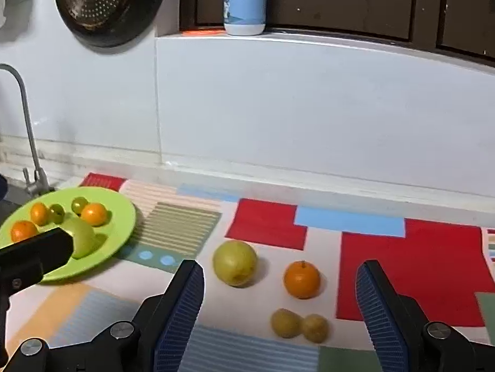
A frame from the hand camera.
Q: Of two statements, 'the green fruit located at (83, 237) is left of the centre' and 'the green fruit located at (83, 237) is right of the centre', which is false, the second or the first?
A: the second
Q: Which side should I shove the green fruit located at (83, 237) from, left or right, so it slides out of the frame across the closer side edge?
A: right
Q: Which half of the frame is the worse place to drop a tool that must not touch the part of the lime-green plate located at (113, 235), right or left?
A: left
